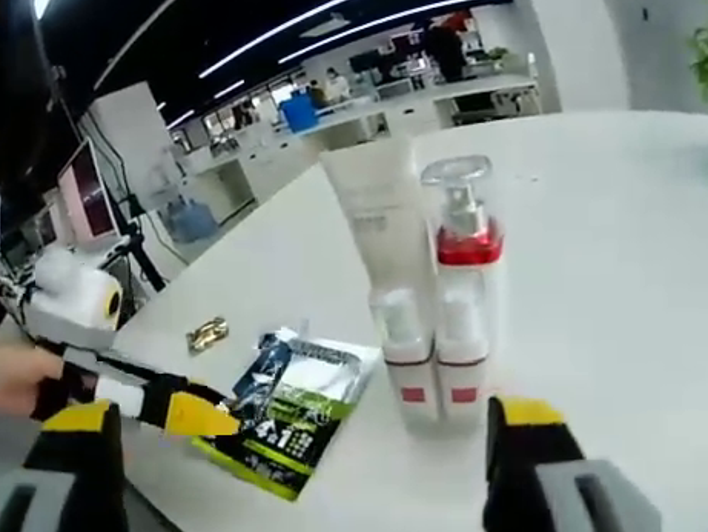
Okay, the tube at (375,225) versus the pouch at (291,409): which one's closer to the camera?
The tube.
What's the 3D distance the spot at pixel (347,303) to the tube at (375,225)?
198 millimeters.
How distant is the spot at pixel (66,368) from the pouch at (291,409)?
187 millimeters.
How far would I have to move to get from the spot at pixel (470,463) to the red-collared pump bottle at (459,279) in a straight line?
127 millimeters.
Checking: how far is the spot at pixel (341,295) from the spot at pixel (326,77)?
5336 millimeters.
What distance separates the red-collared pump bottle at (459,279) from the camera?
161 millimeters.
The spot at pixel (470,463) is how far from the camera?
176 millimeters.
